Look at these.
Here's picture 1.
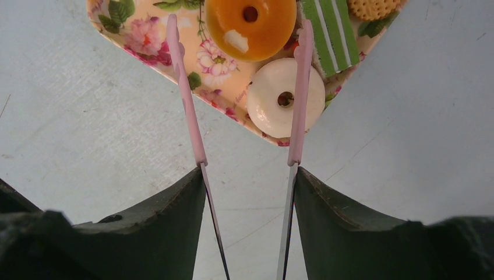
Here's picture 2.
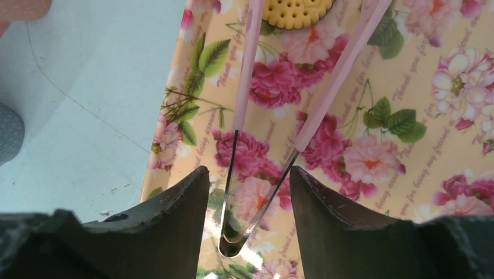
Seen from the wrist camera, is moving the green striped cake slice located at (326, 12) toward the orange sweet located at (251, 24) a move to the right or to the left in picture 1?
left
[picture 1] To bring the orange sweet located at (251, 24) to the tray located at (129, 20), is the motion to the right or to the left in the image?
left
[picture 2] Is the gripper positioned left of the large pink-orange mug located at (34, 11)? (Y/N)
N
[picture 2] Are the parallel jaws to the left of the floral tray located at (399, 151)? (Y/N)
Y
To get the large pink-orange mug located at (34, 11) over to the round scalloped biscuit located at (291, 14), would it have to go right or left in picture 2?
right
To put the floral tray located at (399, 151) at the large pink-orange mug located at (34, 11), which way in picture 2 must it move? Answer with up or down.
up
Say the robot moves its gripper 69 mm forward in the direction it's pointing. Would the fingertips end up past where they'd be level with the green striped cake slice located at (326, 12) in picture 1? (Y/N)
N
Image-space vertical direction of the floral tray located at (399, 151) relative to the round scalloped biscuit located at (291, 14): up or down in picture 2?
down
